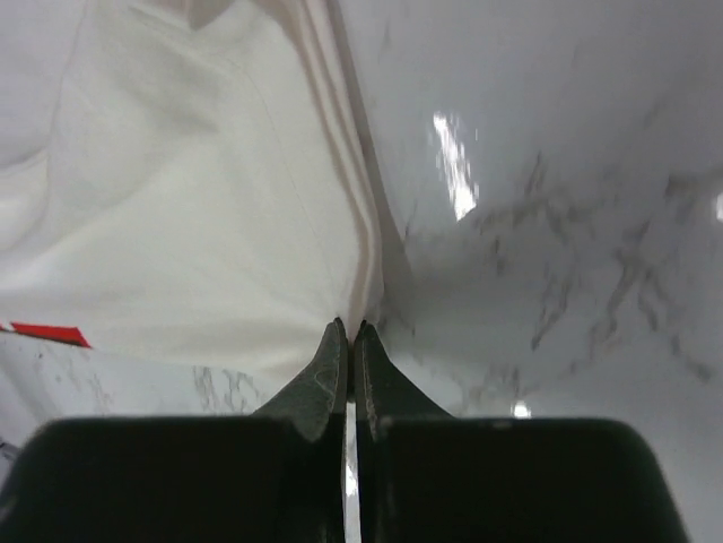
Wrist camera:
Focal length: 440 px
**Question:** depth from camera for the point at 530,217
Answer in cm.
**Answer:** 10.9 cm.

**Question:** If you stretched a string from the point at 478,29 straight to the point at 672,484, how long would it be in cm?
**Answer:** 12.8 cm.

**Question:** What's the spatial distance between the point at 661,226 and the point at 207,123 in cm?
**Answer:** 13.8 cm.

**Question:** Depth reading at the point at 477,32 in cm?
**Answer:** 9.8 cm.

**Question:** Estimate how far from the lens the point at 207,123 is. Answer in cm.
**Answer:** 15.2 cm.

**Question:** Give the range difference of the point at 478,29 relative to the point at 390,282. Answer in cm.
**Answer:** -4.4 cm.

